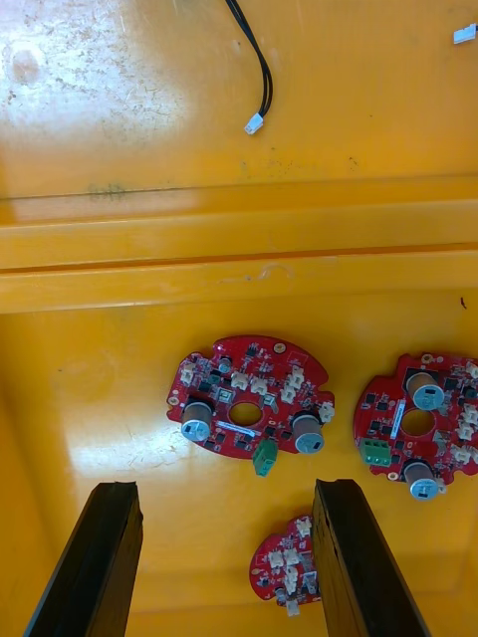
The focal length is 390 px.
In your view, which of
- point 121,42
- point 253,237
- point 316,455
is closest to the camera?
point 253,237

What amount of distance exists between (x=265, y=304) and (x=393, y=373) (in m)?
0.090

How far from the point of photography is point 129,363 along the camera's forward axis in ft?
0.733

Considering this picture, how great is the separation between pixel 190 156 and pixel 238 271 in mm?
80

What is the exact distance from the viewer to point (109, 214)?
144 mm

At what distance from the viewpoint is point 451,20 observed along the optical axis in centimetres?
17.1

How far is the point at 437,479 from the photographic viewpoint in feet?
0.806

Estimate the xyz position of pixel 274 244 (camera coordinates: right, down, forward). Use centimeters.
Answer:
(1.6, -2.3, 13.9)

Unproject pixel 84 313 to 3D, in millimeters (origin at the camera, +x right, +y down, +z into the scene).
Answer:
(-79, 2, 211)

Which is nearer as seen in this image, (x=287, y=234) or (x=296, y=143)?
(x=287, y=234)

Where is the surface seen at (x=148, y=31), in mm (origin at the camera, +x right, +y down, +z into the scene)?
(-36, -122, 170)

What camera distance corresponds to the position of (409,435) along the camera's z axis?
0.790 feet

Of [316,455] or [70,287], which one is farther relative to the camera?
[316,455]

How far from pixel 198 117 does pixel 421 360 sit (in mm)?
178

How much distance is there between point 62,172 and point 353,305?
0.541 feet

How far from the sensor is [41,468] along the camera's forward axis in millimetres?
248

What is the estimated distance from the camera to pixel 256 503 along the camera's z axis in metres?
0.264

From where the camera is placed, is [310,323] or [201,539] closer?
[310,323]

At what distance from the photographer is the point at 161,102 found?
0.180 m

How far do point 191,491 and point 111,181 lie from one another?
0.650 ft

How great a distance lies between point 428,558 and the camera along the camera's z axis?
289mm

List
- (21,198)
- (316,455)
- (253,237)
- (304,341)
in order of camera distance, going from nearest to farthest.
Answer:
(253,237), (21,198), (304,341), (316,455)

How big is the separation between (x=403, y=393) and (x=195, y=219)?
16.9 cm
